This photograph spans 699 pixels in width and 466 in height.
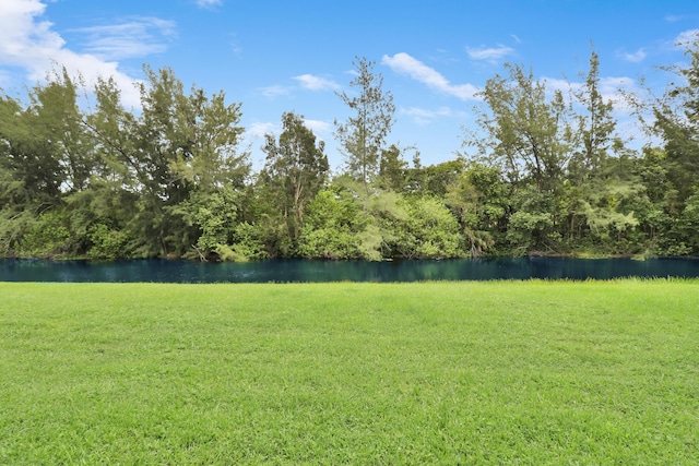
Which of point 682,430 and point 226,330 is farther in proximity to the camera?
point 226,330

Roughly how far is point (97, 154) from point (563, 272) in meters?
31.9

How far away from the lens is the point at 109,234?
26875 mm

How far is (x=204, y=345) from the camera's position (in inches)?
182

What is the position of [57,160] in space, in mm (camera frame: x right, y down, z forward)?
(-22494, -5550, 28922)

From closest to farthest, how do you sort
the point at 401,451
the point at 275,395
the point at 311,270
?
1. the point at 401,451
2. the point at 275,395
3. the point at 311,270

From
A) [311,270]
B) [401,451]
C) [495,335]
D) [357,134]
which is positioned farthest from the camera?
[357,134]

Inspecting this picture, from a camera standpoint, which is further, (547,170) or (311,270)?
(547,170)

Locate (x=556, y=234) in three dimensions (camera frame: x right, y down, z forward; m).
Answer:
(14.11, 0.07, 25.61)

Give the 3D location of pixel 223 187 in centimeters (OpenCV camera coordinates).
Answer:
(-863, -314, 2569)

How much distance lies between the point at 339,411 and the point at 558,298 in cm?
497

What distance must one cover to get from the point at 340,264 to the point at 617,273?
45.6ft

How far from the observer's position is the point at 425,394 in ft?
11.4

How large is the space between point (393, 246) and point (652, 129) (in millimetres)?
18266

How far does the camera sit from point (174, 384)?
3.69m

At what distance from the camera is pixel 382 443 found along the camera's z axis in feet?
9.25

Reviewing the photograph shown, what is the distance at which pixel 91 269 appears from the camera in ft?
70.1

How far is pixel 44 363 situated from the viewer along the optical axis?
4.14 meters

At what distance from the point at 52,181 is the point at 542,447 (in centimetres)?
3705

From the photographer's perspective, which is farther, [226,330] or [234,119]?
[234,119]

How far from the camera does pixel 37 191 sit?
1156 inches

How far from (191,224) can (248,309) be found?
2052cm

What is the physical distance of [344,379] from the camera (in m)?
3.74
